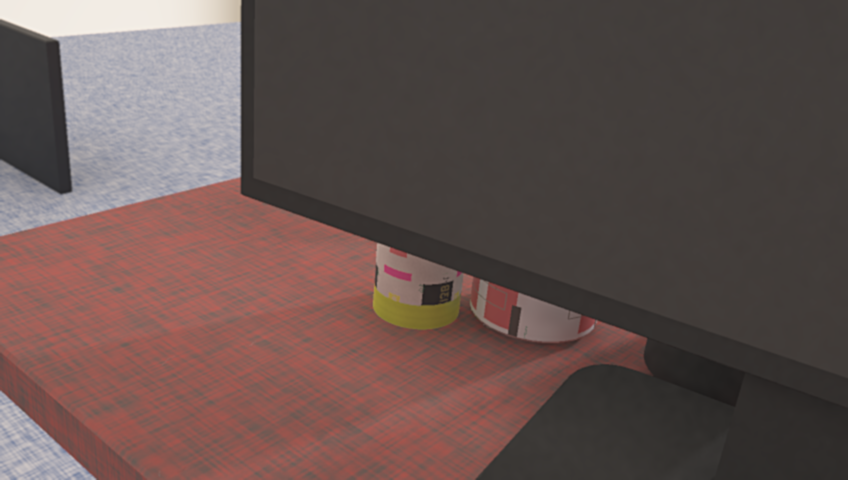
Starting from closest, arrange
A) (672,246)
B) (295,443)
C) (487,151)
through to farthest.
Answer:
(672,246)
(487,151)
(295,443)

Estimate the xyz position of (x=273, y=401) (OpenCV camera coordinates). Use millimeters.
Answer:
(-70, 75, 384)

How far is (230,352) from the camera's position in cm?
41.9

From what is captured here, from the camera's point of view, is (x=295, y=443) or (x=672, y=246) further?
(x=295, y=443)

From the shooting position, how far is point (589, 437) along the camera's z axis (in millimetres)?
364

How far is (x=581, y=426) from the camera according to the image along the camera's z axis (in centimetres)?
37.1

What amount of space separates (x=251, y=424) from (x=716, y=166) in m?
0.22

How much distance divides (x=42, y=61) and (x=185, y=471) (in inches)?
97.08

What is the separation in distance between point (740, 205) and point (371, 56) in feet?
0.52

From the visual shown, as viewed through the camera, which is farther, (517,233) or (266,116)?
(266,116)

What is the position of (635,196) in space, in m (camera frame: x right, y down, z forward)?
(0.077, -0.016, 0.299)

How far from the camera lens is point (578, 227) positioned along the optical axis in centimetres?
31.5

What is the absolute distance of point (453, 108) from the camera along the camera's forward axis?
32.9 centimetres

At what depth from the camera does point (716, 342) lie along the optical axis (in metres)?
0.30

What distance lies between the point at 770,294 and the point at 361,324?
23.3 cm

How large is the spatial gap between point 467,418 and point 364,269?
0.16 meters

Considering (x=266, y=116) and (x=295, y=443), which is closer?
(x=295, y=443)

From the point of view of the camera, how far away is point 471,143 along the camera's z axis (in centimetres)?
32.9

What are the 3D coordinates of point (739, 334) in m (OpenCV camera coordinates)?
(0.113, 0.034, 0.294)

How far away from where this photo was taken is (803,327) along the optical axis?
281mm

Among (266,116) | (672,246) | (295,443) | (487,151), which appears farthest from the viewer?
(266,116)

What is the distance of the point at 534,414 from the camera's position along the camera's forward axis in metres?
0.38

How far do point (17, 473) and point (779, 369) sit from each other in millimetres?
1497
